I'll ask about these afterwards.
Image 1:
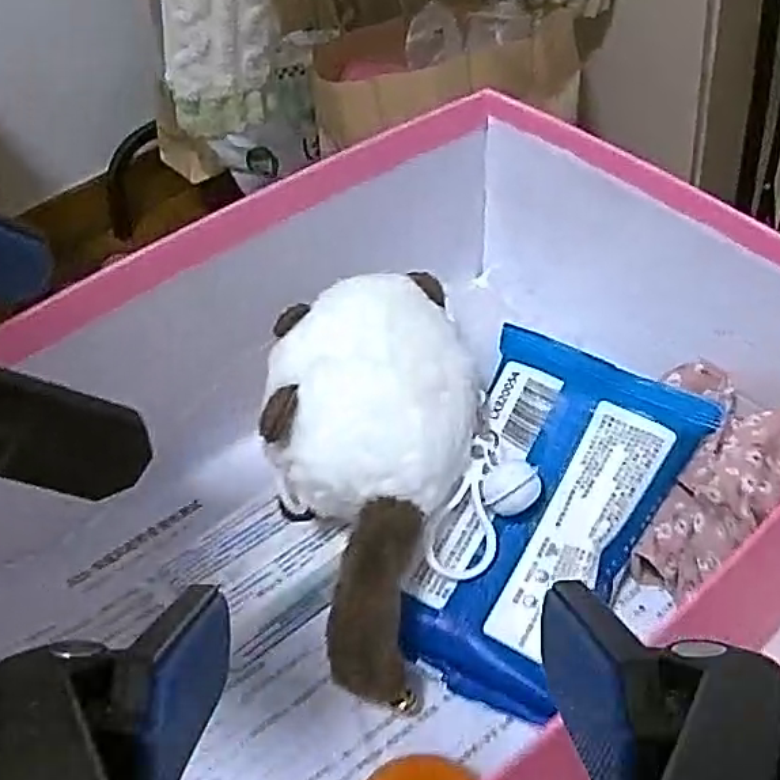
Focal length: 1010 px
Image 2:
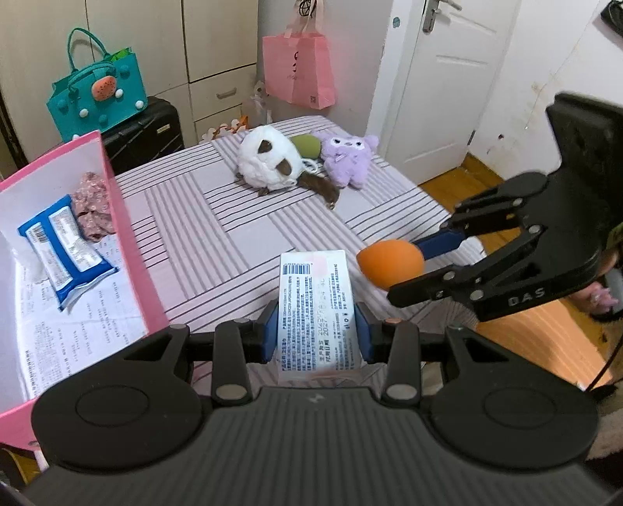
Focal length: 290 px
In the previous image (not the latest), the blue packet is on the right.
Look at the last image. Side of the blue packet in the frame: left.
